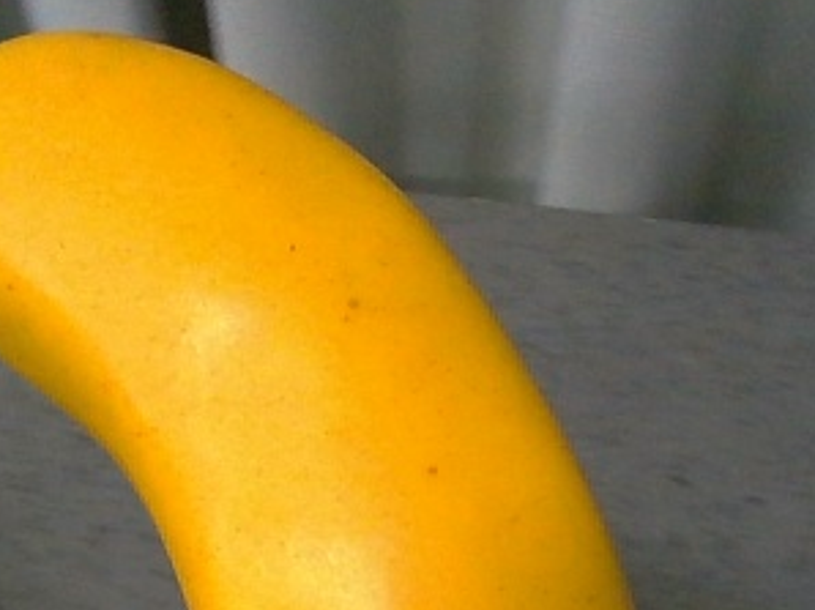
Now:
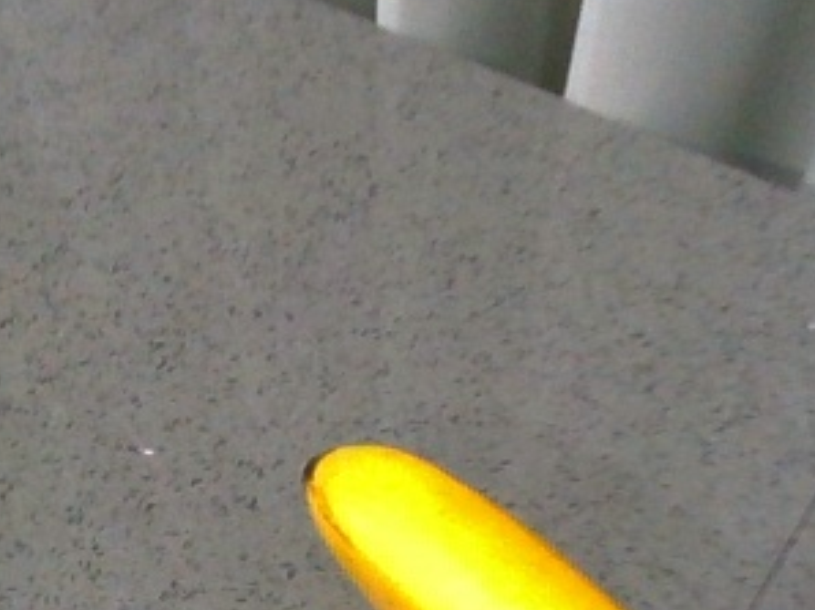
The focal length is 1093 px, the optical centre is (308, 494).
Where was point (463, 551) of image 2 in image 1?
out of view
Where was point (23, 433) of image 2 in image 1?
out of view
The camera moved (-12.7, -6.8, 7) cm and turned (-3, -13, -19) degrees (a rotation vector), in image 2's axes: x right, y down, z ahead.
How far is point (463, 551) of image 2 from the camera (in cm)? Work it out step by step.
Match in image 1: out of view, so can't triangulate
Estimated depth ≈ 23.3 cm
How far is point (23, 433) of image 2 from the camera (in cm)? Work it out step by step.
Match in image 1: out of view, so can't triangulate
Estimated depth ≈ 30.7 cm
